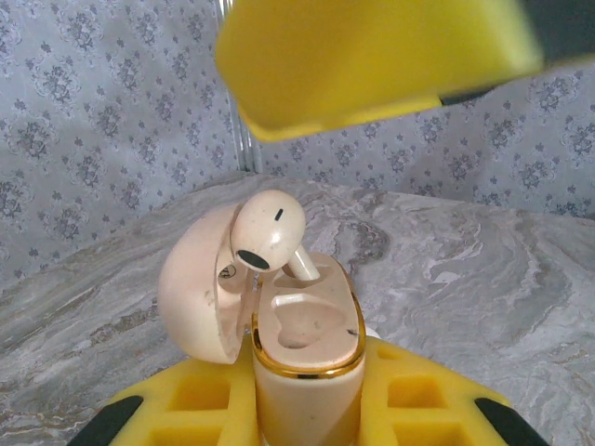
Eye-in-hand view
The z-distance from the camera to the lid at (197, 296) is 0.063 m.
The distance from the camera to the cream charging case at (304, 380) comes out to 0.062 m.
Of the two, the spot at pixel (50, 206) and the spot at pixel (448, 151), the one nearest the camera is the spot at pixel (50, 206).
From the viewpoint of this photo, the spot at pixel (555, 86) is 0.545 m away.
